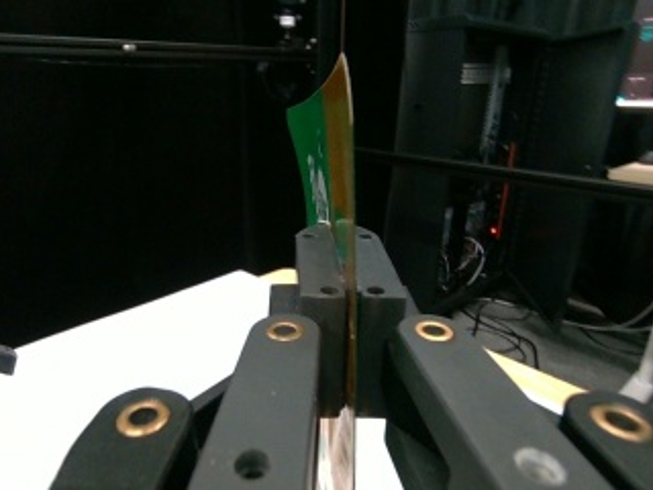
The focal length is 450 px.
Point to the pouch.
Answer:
(327, 162)

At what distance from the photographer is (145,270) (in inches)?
51.91

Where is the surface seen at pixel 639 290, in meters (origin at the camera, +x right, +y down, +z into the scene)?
(1.148, 0.169, 1.707)

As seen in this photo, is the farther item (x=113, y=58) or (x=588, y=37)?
(x=588, y=37)

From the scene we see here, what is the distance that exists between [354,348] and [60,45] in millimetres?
1208

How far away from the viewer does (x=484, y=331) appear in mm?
1737

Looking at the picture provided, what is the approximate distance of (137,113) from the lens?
119.3cm

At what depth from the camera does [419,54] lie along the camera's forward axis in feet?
4.921

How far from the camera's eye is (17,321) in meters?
1.098

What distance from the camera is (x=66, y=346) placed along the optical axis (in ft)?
1.724

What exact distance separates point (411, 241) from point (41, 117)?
4.023 ft

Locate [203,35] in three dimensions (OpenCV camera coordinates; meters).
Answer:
(-0.359, -0.606, 1.257)

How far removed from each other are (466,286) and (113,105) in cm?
146.2

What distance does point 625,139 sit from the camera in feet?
5.315

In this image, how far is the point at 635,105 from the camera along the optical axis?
4.420 ft

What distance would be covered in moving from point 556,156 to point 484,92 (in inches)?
17.19

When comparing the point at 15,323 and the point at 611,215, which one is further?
the point at 611,215

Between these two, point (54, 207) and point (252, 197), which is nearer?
point (54, 207)
